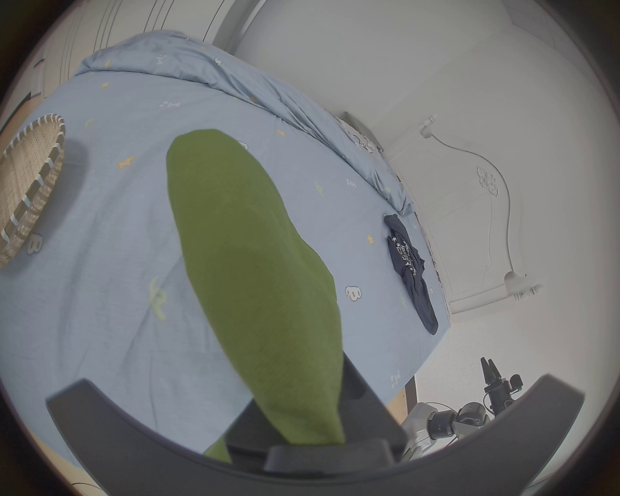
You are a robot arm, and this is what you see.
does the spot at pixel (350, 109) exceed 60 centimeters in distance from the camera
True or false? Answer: true
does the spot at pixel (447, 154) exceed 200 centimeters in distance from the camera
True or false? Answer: false
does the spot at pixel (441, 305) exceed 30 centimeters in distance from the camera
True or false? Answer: true
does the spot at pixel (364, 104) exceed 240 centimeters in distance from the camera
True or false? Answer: false
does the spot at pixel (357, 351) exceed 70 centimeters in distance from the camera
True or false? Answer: false
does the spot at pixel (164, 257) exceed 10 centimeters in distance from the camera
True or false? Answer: true
